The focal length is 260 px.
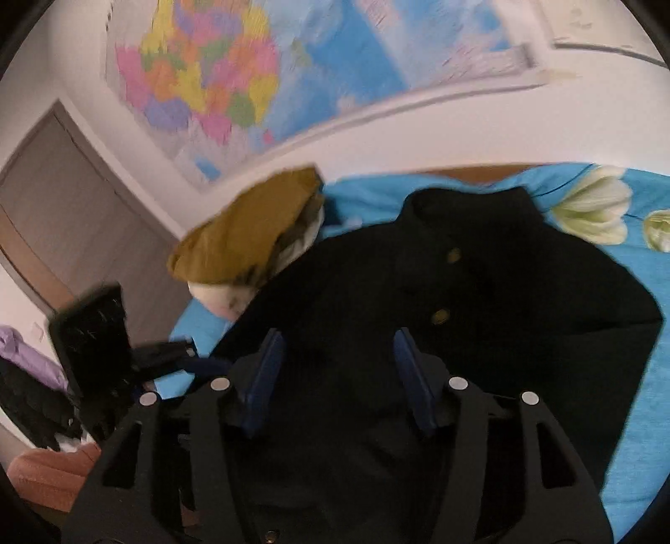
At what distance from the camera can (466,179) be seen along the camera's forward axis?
0.922 feet

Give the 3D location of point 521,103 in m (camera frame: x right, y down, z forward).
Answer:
(0.187, -0.171, 0.170)

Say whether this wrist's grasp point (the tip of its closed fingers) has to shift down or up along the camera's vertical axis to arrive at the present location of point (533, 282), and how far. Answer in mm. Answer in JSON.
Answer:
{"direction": "up", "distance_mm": 27}

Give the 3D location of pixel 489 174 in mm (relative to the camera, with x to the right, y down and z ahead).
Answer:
(183, -117, 257)

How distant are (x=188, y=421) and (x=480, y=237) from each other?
251 mm

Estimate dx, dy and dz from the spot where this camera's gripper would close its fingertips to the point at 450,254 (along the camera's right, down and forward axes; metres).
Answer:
(0.104, -0.052, 0.094)

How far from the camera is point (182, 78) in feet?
1.143

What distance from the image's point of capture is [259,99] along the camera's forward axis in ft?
1.120

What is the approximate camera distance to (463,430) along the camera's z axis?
0.054 meters

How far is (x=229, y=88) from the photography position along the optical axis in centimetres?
34.1

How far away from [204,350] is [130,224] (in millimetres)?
1275

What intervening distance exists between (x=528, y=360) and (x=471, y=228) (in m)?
0.138

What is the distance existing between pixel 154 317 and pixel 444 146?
162.0 centimetres

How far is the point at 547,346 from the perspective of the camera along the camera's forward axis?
13.3 centimetres

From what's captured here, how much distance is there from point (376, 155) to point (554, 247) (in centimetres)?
26.6

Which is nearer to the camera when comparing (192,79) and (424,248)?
(424,248)

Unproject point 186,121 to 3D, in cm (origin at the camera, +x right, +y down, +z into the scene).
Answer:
(-37.1, -36.6, 47.6)

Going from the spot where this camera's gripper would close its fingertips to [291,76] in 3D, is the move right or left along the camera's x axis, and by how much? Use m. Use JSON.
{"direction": "left", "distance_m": 0.065}

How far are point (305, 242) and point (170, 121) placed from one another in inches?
21.51

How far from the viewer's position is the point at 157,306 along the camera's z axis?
49.68 inches

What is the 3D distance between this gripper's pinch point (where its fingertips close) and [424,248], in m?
0.152

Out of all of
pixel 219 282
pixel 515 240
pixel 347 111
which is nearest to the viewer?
pixel 515 240

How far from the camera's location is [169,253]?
1334 mm

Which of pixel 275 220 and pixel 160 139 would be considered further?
pixel 160 139

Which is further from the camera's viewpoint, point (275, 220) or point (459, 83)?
point (275, 220)

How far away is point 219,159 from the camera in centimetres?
55.4

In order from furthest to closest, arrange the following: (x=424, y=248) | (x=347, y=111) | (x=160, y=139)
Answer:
(x=160, y=139) > (x=347, y=111) > (x=424, y=248)
